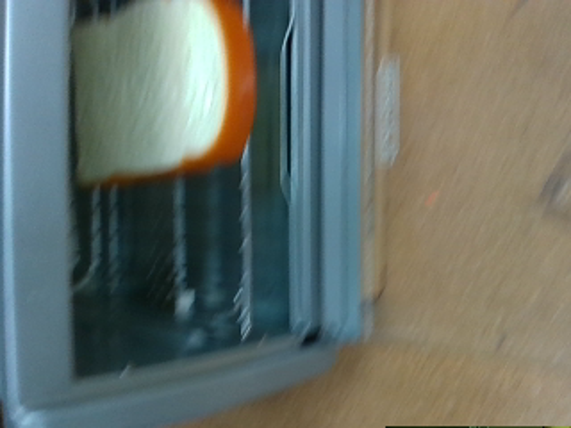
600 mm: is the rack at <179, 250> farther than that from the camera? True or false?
false
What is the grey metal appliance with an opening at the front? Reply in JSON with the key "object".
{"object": "toaster oven"}
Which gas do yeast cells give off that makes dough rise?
Carbon dioxide
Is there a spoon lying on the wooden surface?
No, there isn't.
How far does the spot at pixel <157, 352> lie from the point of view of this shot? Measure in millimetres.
From the viewpoint of this photo, the spot at pixel <157, 352> is 275 mm away.
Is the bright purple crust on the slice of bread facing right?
The crust on the slice of bread is orange-brown, not purple, and its rounded side does face right.
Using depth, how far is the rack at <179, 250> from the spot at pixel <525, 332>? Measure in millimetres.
The rack at <179, 250> and the spot at pixel <525, 332> sit about 239 mm from each other.
